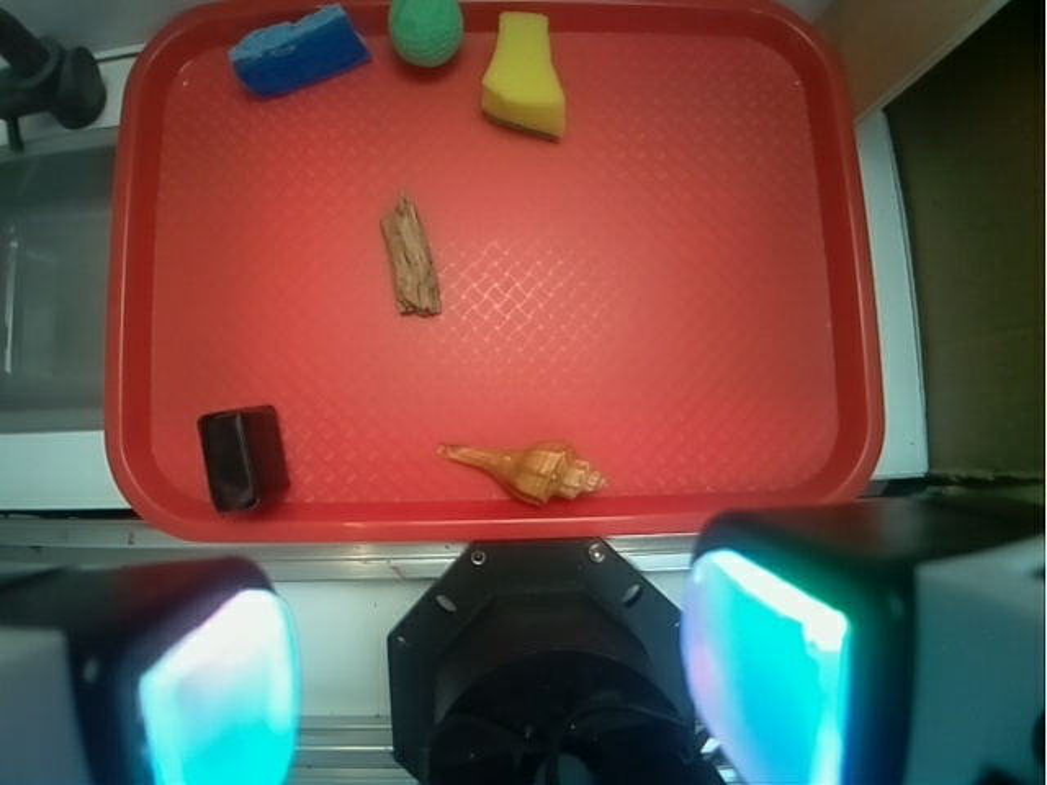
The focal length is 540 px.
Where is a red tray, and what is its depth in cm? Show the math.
Position in the image: (687, 327)
Endpoints: (112, 271), (871, 271)
Span in the image = 871 − 112 = 759 px
Actual span ≈ 40.6 cm
Depth = focal length × actual span / span in the image = 540 × 40.6 / 759 = 28.9 cm
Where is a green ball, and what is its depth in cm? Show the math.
Position in the image: (426, 30)
Endpoints: (390, 34), (463, 34)
Span in the image = 463 − 390 = 73 px
Actual span ≈ 3.9 cm
Depth = focal length × actual span / span in the image = 540 × 3.9 / 73 = 28.8 cm
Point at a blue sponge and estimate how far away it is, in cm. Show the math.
Position in the image: (298, 49)
Endpoints: (236, 74), (357, 32)
Span in the image = √((357 − 236)² + (74 − 32)²) = 128 px
Actual span ≈ 6.9 cm
Depth = focal length × actual span / span in the image = 540 × 6.9 / 128 = 29.1 cm
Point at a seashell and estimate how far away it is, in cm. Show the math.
Position in the image: (527, 471)
Endpoints: (521, 450), (522, 501)
Span in the image = √((522 − 521)² + (501 − 450)²) = 51 px
Actual span ≈ 2.5 cm
Depth = focal length × actual span / span in the image = 540 × 2.5 / 51 = 26.5 cm
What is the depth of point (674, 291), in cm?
29.1
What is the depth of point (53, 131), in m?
0.291
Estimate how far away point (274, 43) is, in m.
0.273
